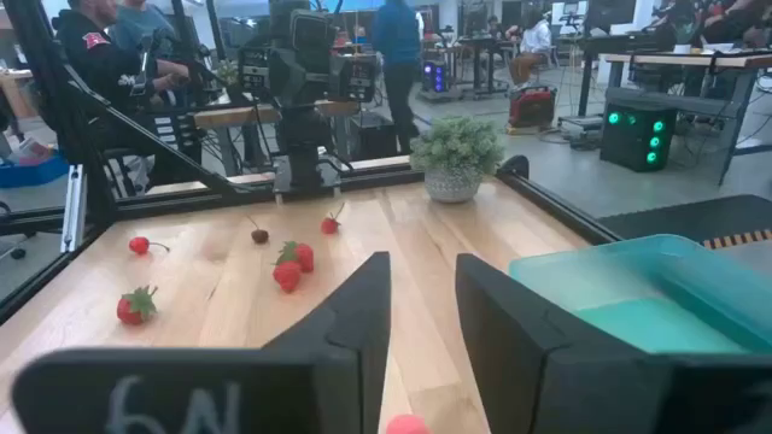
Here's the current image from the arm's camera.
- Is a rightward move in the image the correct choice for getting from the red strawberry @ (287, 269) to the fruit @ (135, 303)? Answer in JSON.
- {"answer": "no"}
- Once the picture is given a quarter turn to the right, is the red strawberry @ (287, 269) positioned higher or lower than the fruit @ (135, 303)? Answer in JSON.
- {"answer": "lower"}
